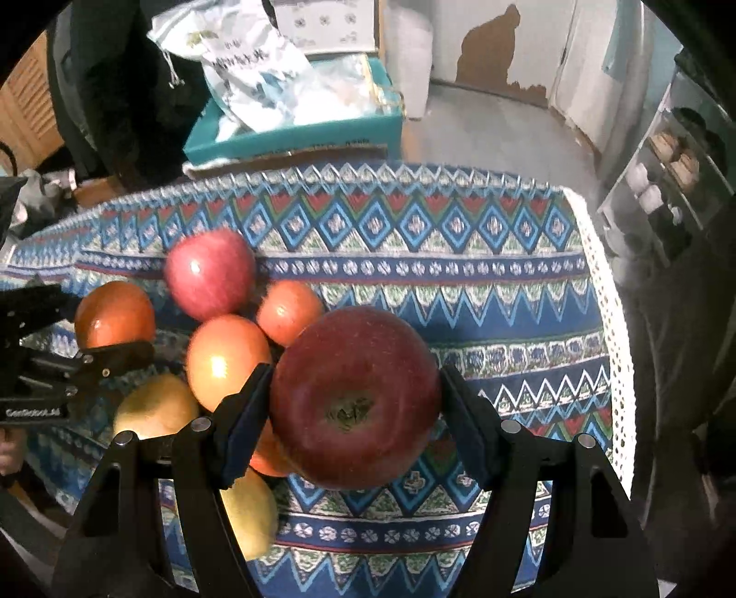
### What depth does the camera see the teal box at, in millimeters? If something is missing from the image, reply can't see it.
Maybe 356 millimeters.

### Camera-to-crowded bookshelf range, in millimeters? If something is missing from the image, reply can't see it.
can't see it

### Locate the held orange with one point. If something is missing from the image, reply can't see it.
(115, 315)

### If I'm looking through this camera, how far away is the dark red apple, in millimeters? If something is missing from the image, reply can't see it.
Maybe 80 millimeters.

### Which has the lower depth value, point (247, 385) or point (376, 111)?
Point (247, 385), it seems.

